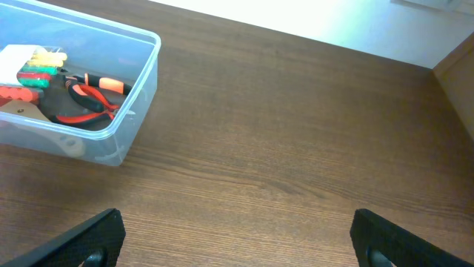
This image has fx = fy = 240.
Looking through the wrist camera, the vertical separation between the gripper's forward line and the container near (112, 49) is 0.035 meters up.
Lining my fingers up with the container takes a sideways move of 0.190 meters to the left.
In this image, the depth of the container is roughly 0.368 meters.
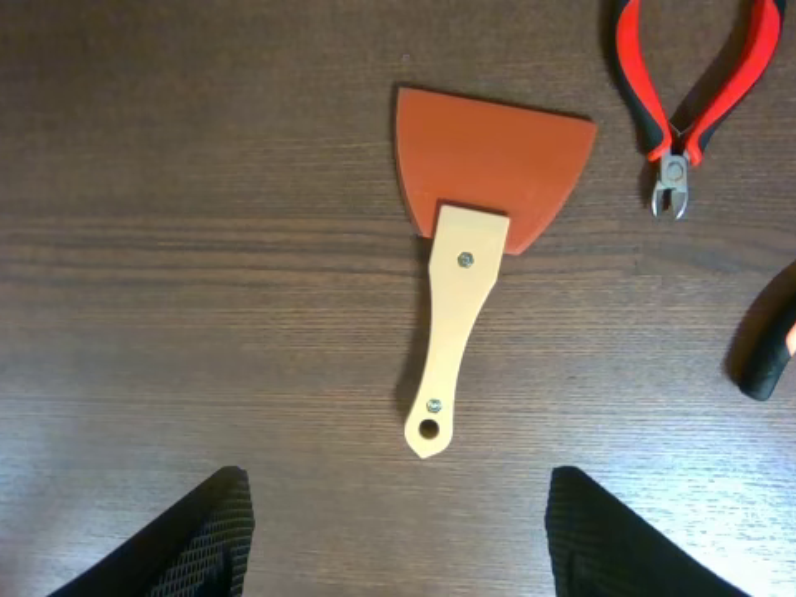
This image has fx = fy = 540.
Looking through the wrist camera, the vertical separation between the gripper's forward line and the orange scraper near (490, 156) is 0.024 meters up.
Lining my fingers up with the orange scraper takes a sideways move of 0.047 meters to the right.
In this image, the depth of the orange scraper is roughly 0.265 meters.
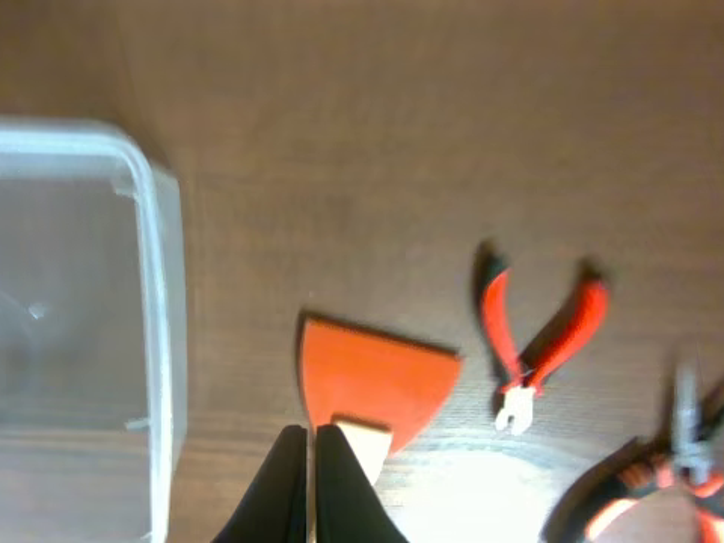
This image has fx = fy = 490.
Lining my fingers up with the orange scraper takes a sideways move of 0.043 meters to the right.
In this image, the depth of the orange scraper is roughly 0.293 meters.
